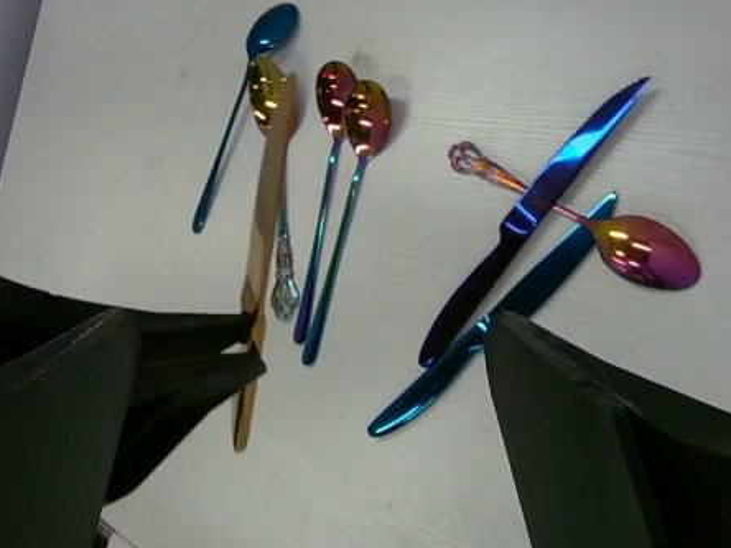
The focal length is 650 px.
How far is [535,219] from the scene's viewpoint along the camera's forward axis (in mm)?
394

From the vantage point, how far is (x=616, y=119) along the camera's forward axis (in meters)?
0.37

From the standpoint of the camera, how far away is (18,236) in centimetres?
70.3

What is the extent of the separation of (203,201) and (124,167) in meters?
0.12

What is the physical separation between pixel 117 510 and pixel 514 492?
0.37 metres

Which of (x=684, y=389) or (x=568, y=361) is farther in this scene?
(x=684, y=389)

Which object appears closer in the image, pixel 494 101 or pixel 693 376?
pixel 693 376

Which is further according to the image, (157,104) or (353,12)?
(157,104)

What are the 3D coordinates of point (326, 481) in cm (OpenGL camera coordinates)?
(-2.8, -14.5, -46.3)

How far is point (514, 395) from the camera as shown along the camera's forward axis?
129 millimetres

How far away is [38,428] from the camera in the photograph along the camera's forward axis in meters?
0.09

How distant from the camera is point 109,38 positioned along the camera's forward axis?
0.65 meters

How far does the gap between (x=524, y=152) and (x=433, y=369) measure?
0.484 ft

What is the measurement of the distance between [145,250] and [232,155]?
0.13 meters

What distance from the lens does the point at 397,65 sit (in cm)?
45.9

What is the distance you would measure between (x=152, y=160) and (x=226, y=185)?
0.341 ft

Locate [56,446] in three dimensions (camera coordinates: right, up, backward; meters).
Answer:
(-0.049, -0.028, -0.101)

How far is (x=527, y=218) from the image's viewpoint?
39.7cm

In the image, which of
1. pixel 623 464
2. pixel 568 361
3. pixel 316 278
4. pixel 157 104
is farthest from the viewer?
pixel 157 104

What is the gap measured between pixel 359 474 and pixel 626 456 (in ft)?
1.26

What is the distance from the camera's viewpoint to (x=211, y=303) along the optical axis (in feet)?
1.75

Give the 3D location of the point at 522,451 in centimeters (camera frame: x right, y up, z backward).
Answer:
(2.9, -3.3, -12.5)

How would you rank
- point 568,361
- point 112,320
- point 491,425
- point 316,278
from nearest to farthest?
point 568,361 < point 112,320 < point 491,425 < point 316,278
